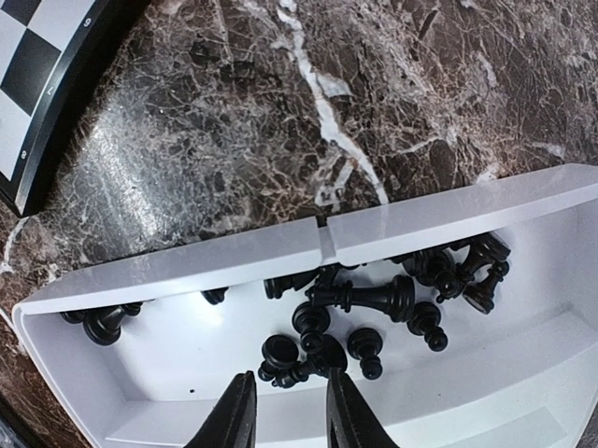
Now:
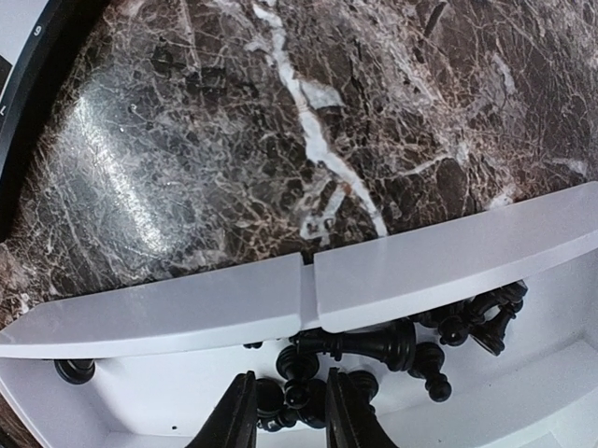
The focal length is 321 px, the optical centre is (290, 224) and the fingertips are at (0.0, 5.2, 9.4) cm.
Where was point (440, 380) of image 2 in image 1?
[437, 331]
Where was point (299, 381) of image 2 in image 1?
[313, 329]
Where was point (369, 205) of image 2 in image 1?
[373, 178]
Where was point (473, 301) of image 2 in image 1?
[464, 262]
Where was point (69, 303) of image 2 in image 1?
[99, 268]
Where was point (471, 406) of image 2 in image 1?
[467, 364]
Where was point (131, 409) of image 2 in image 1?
[150, 374]
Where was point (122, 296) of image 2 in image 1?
[153, 257]
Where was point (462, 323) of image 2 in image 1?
[454, 276]
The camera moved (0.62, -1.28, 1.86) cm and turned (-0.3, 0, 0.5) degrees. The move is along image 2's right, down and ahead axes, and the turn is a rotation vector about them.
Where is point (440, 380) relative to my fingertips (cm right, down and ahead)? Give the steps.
Same point in image 1: (437, 331)
Lens distortion: too large to triangulate
Depth by eye ≈ 9.3 cm
Right of the camera ≈ 5.2 cm
Down from the camera ≈ 5.4 cm
From the fingertips = (right, down, depth) - fingertips = (5.2, 5.4, 9.3) - (0.0, 5.2, 9.4) = (5.2, 0.2, -0.1) cm
Between the fingers? no
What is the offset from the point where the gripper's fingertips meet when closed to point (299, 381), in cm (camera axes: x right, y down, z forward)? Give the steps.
Same point in image 1: (313, 329)
Lens distortion: too large to triangulate
Depth by eye ≈ 10.7 cm
Right of the camera ≈ 0.3 cm
Down from the camera ≈ 5.7 cm
From the fingertips = (right, down, depth) - fingertips = (0.3, 5.7, 10.7) - (0.0, 5.2, 9.4) = (0.3, 0.5, 1.3) cm
Between the fingers? maybe
